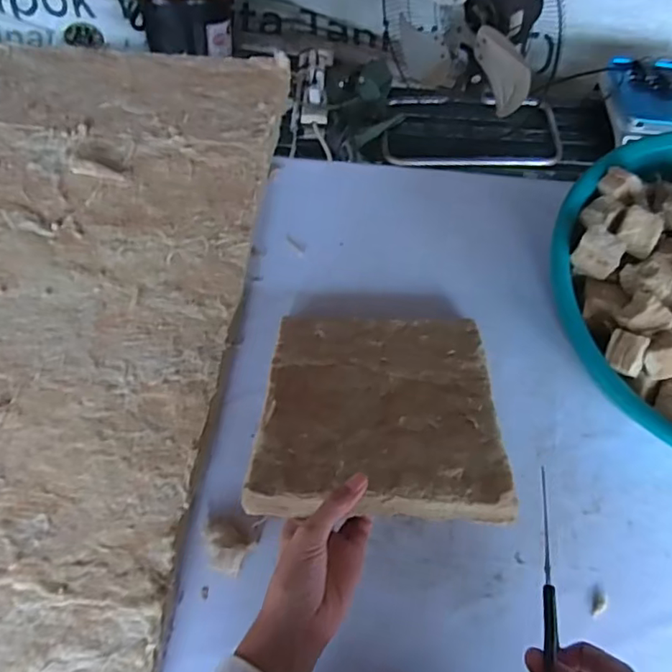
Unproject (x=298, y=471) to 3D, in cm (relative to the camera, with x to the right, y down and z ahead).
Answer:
(-2.8, 10.8, 45.3)

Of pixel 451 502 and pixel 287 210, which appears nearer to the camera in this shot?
pixel 451 502

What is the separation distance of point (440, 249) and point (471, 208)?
76 mm

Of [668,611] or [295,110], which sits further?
[295,110]

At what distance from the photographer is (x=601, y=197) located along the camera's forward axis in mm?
522

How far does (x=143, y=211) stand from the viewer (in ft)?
2.138

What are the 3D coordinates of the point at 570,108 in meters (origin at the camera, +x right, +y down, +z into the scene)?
(0.573, -0.555, 1.275)

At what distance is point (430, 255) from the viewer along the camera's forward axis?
2.124 ft

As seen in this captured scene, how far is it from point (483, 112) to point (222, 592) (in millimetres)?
1226

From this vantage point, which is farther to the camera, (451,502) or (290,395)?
(290,395)

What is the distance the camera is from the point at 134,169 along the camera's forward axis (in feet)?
2.223

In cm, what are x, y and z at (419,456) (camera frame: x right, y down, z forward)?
(7.1, 10.0, 45.9)

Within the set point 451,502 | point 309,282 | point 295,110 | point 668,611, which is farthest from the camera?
point 295,110

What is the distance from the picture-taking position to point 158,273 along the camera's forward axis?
617 millimetres

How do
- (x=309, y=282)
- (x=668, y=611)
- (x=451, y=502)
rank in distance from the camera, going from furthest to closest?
(x=309, y=282) > (x=668, y=611) > (x=451, y=502)

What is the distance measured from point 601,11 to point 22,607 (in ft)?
5.322

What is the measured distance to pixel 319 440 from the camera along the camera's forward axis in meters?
0.475

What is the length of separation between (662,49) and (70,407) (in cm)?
161.8

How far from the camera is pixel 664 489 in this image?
1.720 ft

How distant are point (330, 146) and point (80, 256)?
754 mm

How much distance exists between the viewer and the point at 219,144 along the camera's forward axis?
691 mm

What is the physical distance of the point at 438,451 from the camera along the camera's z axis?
0.463 meters

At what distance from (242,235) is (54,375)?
0.783 ft
